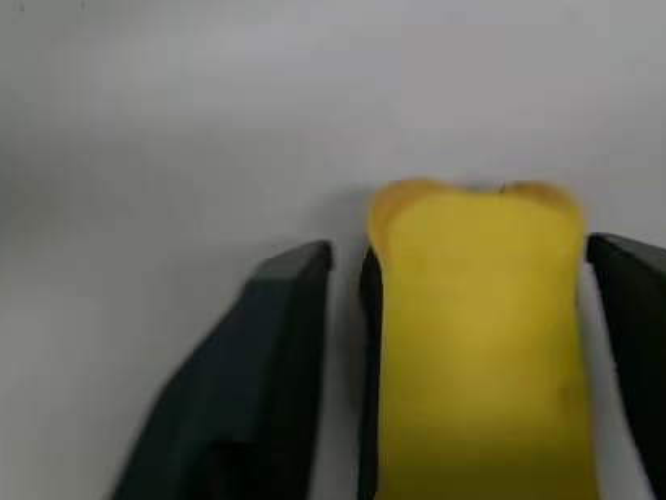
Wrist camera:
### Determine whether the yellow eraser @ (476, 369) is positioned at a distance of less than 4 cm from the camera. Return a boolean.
false

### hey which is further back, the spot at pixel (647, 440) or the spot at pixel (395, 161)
the spot at pixel (395, 161)

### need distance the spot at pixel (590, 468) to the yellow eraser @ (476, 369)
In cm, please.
2.1 cm

